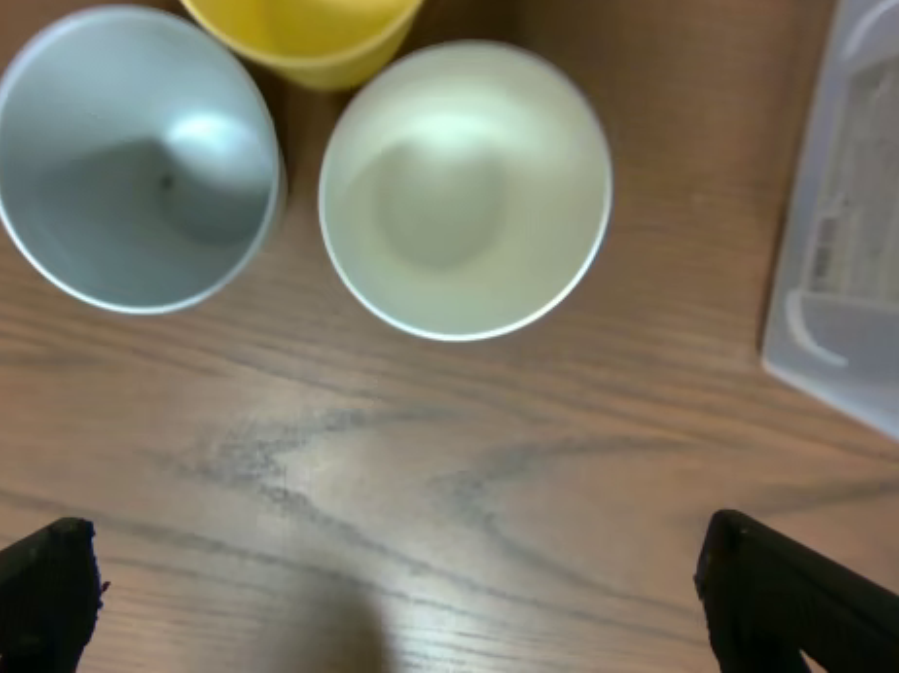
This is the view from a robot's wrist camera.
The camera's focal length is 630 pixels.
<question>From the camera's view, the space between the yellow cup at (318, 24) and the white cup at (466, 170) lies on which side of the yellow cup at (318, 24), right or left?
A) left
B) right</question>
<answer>B) right</answer>
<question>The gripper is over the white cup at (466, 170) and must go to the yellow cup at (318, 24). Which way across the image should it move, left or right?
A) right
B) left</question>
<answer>B) left</answer>
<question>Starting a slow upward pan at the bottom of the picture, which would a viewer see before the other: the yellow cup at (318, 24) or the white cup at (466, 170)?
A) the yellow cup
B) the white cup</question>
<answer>B) the white cup</answer>
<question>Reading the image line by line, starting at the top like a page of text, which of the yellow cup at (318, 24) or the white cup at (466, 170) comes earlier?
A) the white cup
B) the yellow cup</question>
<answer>B) the yellow cup</answer>
